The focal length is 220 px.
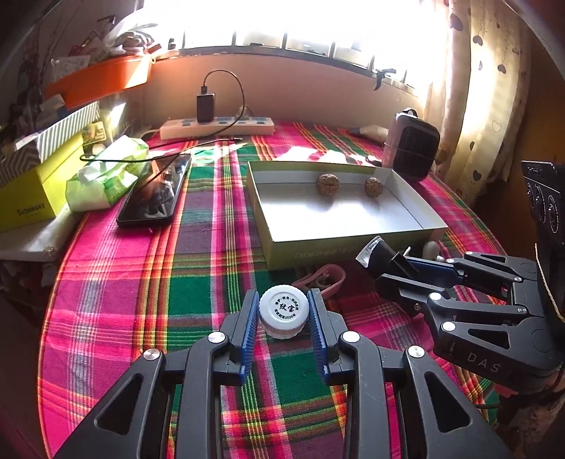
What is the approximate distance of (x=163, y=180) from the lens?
0.841 ft

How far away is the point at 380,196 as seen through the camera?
315 millimetres

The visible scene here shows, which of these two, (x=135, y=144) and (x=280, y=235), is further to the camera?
(x=135, y=144)

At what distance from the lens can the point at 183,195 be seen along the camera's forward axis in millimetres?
253

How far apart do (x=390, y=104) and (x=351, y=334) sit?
0.760 meters

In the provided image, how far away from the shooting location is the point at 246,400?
0.376 feet

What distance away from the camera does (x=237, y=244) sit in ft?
0.687

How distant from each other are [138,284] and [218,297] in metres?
0.076

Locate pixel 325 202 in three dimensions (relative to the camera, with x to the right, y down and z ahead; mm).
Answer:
(55, -49, 277)

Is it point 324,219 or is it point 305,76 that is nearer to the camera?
point 324,219

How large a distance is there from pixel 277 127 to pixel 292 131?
42mm

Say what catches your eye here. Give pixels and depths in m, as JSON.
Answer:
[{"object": "phone", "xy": [154, 192], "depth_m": 0.236}, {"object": "small white jar", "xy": [283, 313], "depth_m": 0.105}, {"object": "power strip", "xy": [217, 125], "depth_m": 0.400}]

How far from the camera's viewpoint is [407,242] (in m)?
0.218

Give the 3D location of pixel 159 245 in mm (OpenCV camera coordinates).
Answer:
(-124, 5, 195)

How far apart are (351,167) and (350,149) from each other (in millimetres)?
192

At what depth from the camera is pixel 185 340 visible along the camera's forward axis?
138 mm

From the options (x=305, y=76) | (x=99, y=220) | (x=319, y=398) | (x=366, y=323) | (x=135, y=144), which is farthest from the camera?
(x=305, y=76)

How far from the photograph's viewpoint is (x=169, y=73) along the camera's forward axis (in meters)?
0.394
